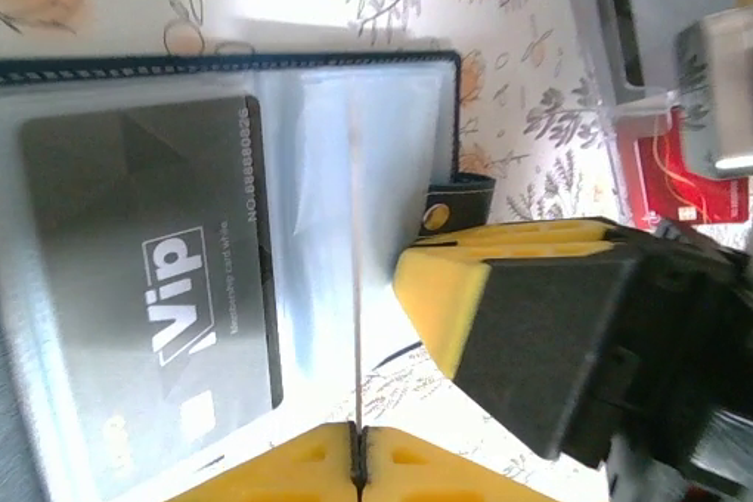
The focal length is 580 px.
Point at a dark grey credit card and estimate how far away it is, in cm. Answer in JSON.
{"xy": [151, 203], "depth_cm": 12.2}
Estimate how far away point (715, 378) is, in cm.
13.3
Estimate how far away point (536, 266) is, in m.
0.144
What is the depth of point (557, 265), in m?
0.142
